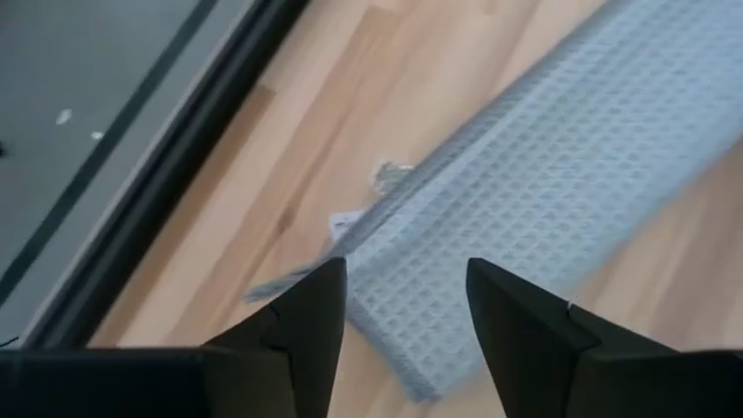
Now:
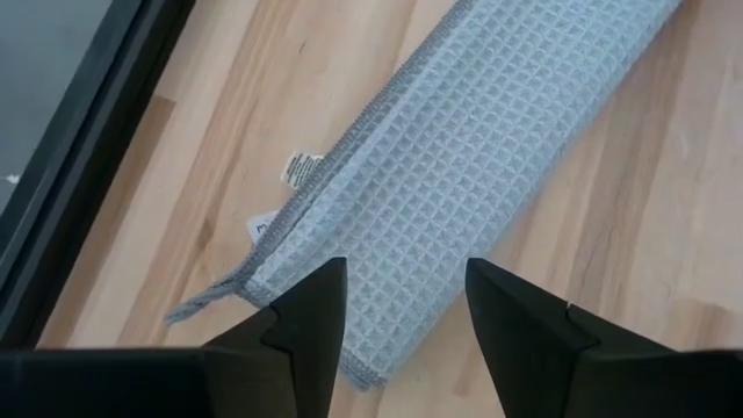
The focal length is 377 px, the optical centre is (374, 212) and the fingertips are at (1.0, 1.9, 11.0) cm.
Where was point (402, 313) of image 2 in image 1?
[471, 334]
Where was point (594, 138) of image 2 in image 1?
[695, 199]
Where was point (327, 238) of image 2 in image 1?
[406, 247]
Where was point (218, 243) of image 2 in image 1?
[296, 232]
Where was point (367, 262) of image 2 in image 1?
[440, 279]
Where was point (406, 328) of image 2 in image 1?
[473, 348]
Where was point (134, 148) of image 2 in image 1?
[229, 132]
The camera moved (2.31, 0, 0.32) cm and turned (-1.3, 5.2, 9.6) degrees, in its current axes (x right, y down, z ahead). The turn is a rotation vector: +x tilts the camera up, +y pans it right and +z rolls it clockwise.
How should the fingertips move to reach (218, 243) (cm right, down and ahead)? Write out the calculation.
Same point in image 1: (296, 232)
Lens distortion: small
Without the rotation = (296, 232) rotated by (1.3, -5.2, -9.6) degrees = (264, 240)
Shift in x = 264 - 218 = 46 px
Pixels from centre = 264 - 374 = -110 px
Depth = (focal length × move right - pixels from centre × move ahead) / shift = (377 × 2.31 - (-110) × 0.32) / 46 = (870.87 - (-35.2)) / 46 = 906.07 / 46 = 19.7 cm
Right of the camera = (x - centre x) × depth / focal length = (218 - 374) × 19.7 / 377 = -8.2 cm
Down from the camera = (y - centre y) × depth / focal length = (243 - 212) × 19.7 / 377 = 1.6 cm
From the fingertips = (right, down, depth) - fingertips = (-8.2, 1.6, 19.7) - (1.0, 1.9, 11.0) = (-9.2, -0.3, 8.7) cm
Would the fingertips close on that exact spot? no
